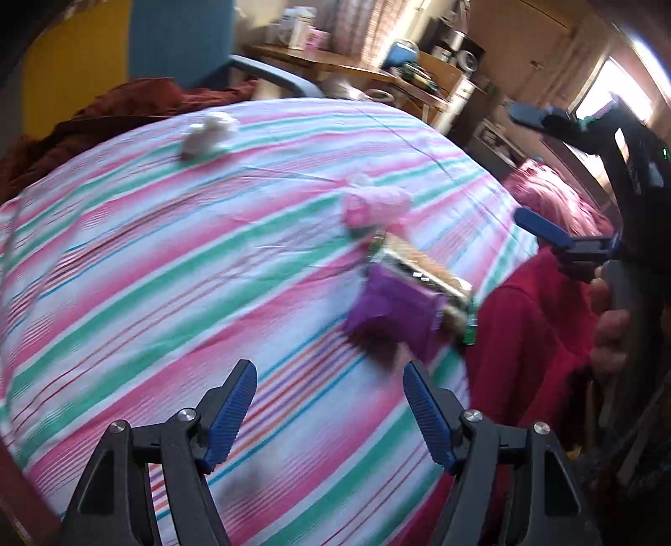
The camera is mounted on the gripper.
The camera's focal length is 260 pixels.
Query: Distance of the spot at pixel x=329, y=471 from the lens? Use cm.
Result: 12.5 cm.
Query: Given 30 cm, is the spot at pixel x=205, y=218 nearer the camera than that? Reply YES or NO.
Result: YES.
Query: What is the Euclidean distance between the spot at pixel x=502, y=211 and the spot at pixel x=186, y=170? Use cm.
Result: 51.3 cm.
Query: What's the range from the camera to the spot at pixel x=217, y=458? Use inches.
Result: 2.5 in.
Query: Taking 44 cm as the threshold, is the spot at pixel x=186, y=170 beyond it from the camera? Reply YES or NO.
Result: NO.
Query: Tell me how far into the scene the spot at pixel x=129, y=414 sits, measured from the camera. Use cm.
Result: 10.6 cm.
